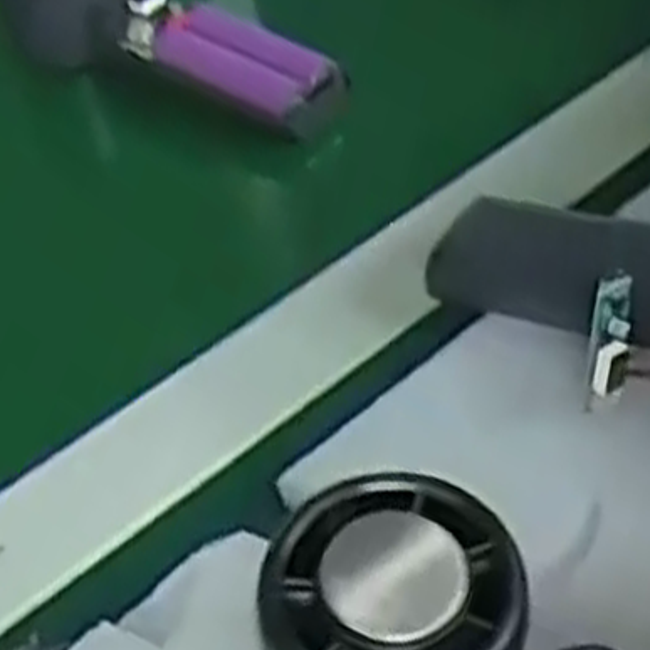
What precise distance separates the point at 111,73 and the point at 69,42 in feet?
0.073

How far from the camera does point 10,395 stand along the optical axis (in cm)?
61.4

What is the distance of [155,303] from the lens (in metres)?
0.580

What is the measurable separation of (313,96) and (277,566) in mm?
266

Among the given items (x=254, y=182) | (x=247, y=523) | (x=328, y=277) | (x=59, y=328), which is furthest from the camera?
(x=59, y=328)

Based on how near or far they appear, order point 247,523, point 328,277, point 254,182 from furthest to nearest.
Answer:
point 254,182, point 328,277, point 247,523

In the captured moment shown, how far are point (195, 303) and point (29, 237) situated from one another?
0.252 ft

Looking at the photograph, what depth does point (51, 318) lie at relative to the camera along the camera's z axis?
59.5 centimetres

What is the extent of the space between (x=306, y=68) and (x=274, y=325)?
4.83 inches

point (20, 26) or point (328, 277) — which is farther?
point (20, 26)

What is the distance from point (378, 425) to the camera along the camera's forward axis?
383 millimetres

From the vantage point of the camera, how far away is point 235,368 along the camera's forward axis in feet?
1.408

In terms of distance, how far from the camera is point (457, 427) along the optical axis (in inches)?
14.93

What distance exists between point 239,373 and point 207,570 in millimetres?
86

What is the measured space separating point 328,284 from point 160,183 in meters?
0.133

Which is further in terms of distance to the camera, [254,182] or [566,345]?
[254,182]

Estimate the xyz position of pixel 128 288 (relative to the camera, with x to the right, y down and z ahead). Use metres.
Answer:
(-0.083, -0.016, 0.580)

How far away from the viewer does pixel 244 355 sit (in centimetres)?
43.1

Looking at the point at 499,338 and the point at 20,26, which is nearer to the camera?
the point at 499,338

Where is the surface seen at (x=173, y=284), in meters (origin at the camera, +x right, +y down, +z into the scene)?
(-0.063, -0.017, 0.573)

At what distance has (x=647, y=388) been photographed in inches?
14.66

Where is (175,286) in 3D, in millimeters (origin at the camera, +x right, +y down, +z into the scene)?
(-63, -16, 573)

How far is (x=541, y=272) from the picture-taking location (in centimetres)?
39.2
